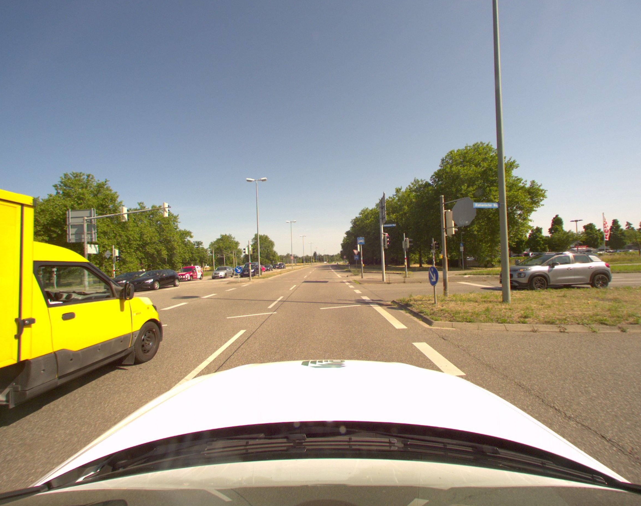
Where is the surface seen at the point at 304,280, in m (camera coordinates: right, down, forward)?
(-1.34, 2.29, 22.17)

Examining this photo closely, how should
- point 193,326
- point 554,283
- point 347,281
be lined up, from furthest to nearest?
point 347,281 → point 554,283 → point 193,326

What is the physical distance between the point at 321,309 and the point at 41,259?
670cm

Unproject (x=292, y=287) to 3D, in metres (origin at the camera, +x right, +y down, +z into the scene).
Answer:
(-1.73, 2.09, 16.16)

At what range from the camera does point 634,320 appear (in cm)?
540

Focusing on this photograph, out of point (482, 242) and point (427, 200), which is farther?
point (482, 242)

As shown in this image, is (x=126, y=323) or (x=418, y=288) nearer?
(x=126, y=323)

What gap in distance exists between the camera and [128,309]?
153 inches

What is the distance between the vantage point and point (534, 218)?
32.8 metres

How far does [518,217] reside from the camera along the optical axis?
33.5 metres

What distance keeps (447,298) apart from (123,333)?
8.57m

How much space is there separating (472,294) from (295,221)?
161 ft

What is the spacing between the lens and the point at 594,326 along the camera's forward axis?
17.5ft

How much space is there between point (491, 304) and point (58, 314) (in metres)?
8.91

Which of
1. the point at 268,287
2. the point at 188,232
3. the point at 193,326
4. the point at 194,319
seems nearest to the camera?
the point at 193,326

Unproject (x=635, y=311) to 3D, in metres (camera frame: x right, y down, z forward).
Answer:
(7.26, 1.34, 6.16)

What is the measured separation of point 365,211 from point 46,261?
79.0 meters

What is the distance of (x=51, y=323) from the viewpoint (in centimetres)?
270

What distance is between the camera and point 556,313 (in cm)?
629

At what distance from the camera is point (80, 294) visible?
3.35 m

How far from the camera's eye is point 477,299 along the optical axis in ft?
28.4

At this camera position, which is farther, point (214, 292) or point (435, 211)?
point (435, 211)

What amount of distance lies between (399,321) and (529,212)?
110 feet
